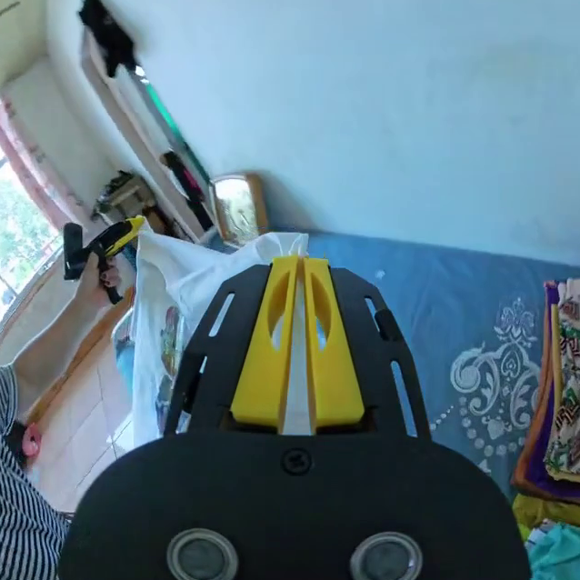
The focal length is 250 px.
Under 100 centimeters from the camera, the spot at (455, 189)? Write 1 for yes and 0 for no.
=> 1
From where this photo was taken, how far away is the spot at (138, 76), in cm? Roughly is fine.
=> The camera is 96 centimeters from the spot at (138, 76).
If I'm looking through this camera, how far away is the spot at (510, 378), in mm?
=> Roughly 402 millimeters from the viewpoint.
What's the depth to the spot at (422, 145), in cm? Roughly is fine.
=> Close to 53 centimeters.
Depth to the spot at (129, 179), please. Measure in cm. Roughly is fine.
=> That's 223 centimeters.
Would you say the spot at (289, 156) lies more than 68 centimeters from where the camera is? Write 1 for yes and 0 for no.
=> 1
